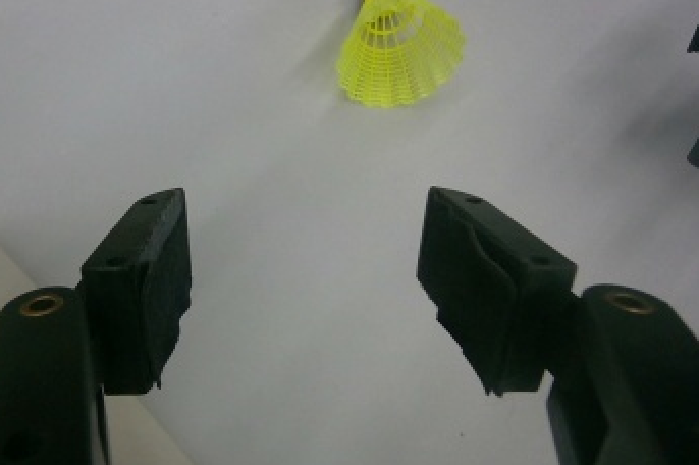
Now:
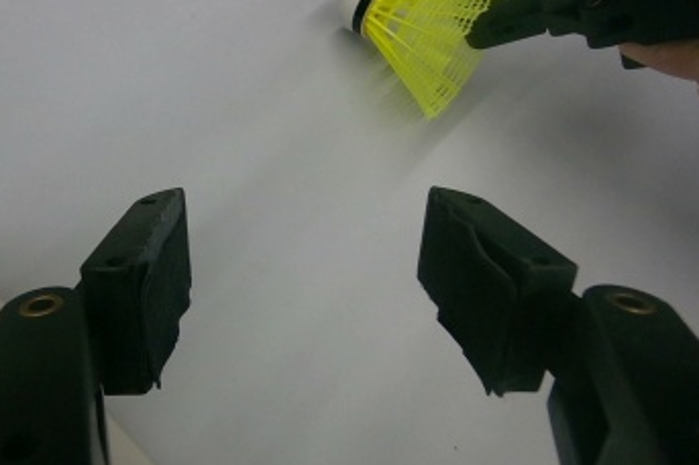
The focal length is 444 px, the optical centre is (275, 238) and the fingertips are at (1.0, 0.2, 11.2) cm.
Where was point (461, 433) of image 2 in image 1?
[466, 422]
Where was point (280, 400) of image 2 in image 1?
[287, 396]
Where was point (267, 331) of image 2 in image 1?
[273, 327]
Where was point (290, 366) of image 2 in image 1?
[296, 362]
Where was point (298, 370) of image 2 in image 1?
[304, 366]
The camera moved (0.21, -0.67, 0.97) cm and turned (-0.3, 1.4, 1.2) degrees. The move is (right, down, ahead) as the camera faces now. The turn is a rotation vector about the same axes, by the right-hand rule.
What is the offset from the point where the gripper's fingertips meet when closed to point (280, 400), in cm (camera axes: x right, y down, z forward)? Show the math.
Match in image 1: (287, 396)
Lens distortion: small
Corrected for the turn = (287, 396) rotated by (0.3, -1.4, -1.2) degrees = (279, 393)
Parallax in y = 393 - 400 = -7 px, too small to triangulate
Depth: about 21.5 cm
Right of the camera = (x - centre x) * depth / focal length = (280 - 275) * 21.5 / 444 = 0.2 cm
Down from the camera = (y - centre y) * depth / focal length = (400 - 238) * 21.5 / 444 = 7.8 cm
Offset = (right, down, depth) - fingertips = (0.2, 7.8, 21.5) - (1.0, 0.2, 11.2) = (-0.8, 7.6, 10.3) cm
Between the fingers? no
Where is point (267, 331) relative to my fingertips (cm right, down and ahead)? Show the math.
Match in image 1: (273, 327)
Lens distortion: small
Corrected for the turn = (273, 327) rotated by (0.3, -1.4, -1.2) degrees = (264, 325)
Parallax in y = 325 - 331 = -6 px, too small to triangulate
Depth: about 22.1 cm
Right of the camera = (x - centre x) * depth / focal length = (267 - 275) * 22.1 / 444 = -0.4 cm
Down from the camera = (y - centre y) * depth / focal length = (331 - 238) * 22.1 / 444 = 4.6 cm
Offset = (right, down, depth) - fingertips = (-0.4, 4.6, 22.1) - (1.0, 0.2, 11.2) = (-1.4, 4.4, 10.9) cm
Between the fingers? no
